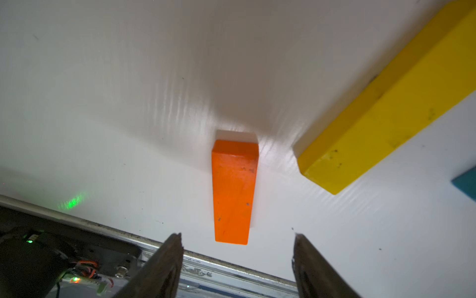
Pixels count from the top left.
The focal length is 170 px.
(1) Depth estimate for the long flat orange block at 233,190, please. I need it in cm. Roughly is fine. Spell it out.
Solution: Eleven centimetres.
(2) I need the distance from the fingertips to the long flat yellow block at 386,103. I need it in cm. Roughly is fine. Spell it out.
Solution: Ten centimetres.
